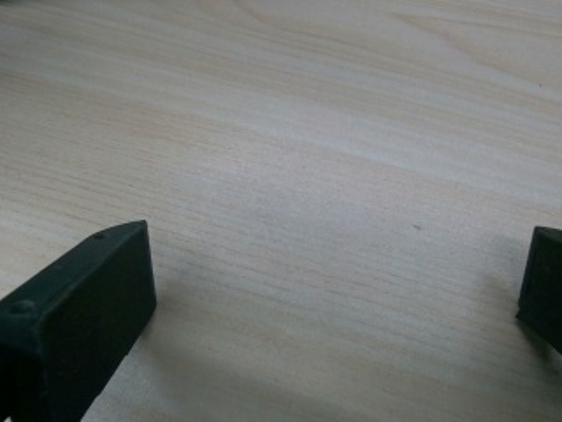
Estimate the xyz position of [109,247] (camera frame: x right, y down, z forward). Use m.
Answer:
(-0.035, 0.007, 0.081)

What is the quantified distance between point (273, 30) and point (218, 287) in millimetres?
139

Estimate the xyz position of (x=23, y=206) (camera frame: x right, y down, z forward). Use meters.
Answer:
(-0.098, -0.002, 0.150)

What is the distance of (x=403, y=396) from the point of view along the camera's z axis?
4.54 inches

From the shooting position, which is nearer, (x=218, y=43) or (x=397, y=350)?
(x=397, y=350)

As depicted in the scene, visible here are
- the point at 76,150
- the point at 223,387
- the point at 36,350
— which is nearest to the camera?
the point at 36,350

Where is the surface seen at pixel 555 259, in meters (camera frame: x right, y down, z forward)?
(0.058, 0.010, 0.078)

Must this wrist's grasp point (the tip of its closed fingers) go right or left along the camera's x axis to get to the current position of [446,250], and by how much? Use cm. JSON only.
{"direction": "right", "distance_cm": 4.7}

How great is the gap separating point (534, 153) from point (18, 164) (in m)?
0.214

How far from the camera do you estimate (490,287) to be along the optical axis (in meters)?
0.131

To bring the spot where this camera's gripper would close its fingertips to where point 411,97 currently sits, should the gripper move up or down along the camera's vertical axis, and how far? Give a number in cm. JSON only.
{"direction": "up", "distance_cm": 5.9}

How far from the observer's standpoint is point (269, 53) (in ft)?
0.627

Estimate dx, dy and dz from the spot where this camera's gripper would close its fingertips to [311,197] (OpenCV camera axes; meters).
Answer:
(-0.002, -0.012, 0.038)

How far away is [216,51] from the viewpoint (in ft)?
0.633

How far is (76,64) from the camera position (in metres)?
0.189

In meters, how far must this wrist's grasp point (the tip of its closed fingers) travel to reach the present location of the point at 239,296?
0.042

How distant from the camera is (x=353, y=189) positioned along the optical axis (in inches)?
5.96

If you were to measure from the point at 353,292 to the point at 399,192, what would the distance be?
0.046 m

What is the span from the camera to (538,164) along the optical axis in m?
0.155

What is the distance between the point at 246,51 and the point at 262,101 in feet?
0.116

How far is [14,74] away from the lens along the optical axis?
0.611ft

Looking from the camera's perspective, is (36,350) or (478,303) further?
(478,303)

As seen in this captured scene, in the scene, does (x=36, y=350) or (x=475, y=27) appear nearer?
(x=36, y=350)

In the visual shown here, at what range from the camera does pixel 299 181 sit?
154 millimetres

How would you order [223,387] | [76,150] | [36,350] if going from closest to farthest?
[36,350]
[223,387]
[76,150]
